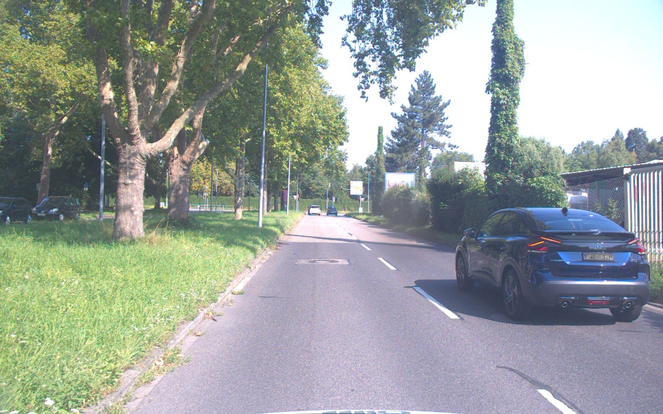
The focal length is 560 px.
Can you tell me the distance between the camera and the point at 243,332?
6708 millimetres

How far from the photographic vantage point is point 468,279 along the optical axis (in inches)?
401

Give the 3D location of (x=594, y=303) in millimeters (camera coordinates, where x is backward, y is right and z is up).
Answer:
(-6107, 2820, -1044)

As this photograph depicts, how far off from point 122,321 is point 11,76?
1408 inches

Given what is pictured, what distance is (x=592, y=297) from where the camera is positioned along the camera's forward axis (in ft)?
22.0

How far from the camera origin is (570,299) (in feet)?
22.0

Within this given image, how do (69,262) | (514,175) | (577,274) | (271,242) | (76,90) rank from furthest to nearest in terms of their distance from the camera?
(76,90) > (271,242) > (514,175) > (69,262) > (577,274)

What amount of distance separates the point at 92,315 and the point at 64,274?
8.65 ft

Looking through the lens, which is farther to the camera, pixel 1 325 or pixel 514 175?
pixel 514 175

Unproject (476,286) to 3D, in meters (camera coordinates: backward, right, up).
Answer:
(-9.88, 2.47, -1.41)

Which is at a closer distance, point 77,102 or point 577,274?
point 577,274

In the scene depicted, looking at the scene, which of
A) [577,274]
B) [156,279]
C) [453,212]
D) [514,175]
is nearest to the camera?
[577,274]

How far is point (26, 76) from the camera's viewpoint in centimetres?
3776

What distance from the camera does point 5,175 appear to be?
64880 millimetres

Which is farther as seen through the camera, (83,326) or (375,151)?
(375,151)

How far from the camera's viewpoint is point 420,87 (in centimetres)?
7467

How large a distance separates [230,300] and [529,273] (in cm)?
454

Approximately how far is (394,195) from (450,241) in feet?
75.6

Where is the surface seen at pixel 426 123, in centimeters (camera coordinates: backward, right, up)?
(-7409, 1188, 1015)

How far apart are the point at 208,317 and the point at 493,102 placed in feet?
48.1

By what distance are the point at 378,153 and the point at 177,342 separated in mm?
66623

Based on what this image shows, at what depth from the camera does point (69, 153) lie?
188 ft

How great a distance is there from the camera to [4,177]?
64845 millimetres
